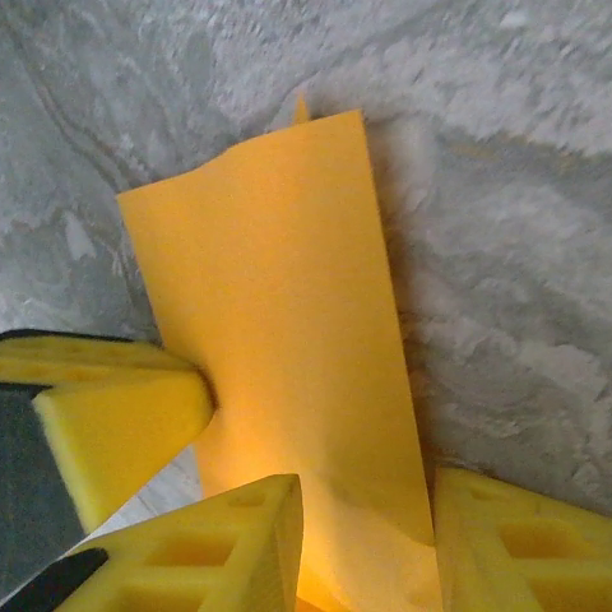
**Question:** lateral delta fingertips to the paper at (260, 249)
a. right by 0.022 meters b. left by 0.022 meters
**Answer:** b. left by 0.022 meters

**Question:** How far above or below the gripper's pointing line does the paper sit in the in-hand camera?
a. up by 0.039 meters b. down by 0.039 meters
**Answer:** a. up by 0.039 meters

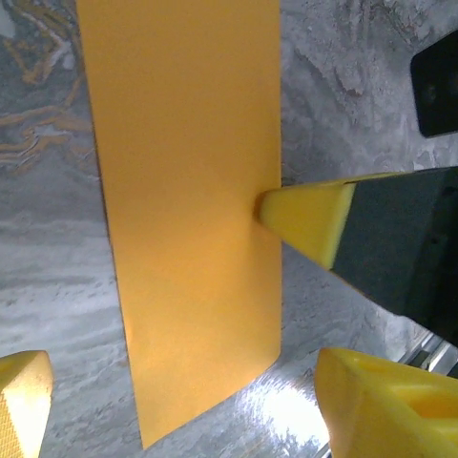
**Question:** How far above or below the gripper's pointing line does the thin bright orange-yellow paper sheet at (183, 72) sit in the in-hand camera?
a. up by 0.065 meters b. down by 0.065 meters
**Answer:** a. up by 0.065 meters

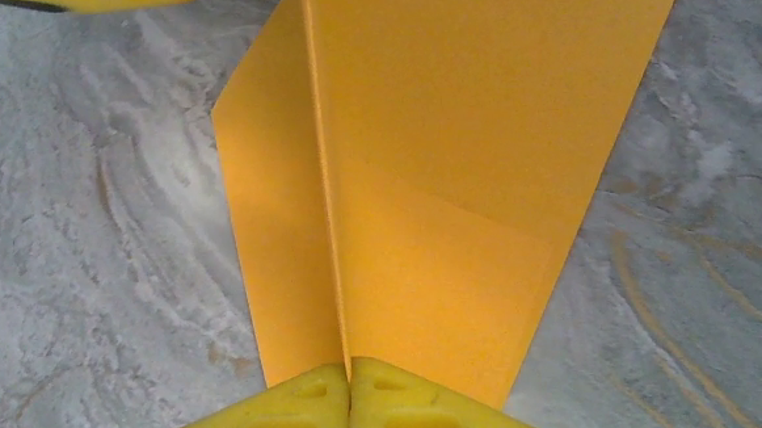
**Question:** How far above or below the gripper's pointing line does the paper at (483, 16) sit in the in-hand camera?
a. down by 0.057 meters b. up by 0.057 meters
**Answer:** b. up by 0.057 meters

